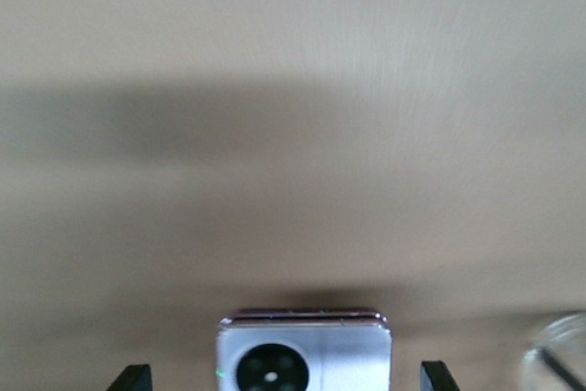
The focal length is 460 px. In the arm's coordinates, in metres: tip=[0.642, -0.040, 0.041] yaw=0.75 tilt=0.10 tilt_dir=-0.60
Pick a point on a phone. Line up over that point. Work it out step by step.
Phone: pixel (305, 372)
Spot straight below the gripper: (289, 317)
Error right in the picture: about 0.006 m
Error up in the picture: about -0.026 m
Picture right, in the arm's axes = (cos(yaw), sin(yaw)) = (cos(0.75), sin(0.75)) = (0.732, 0.682)
Picture up, in the arm's axes = (-sin(yaw), cos(yaw)) = (-0.682, 0.732)
Move = error right * picture right + error up * picture up = 0.006 * (0.732, 0.682) + (-0.026) * (-0.682, 0.732) = (0.022, -0.015) m
Target = tip + move = (0.642, -0.040) + (0.022, -0.015) = (0.664, -0.055) m
Length of the move = sqrt(0.022^2 + (-0.015)^2) = 0.027 m
Lined up before the move (within 0.02 m)? 0.027 >= 0.02, so no
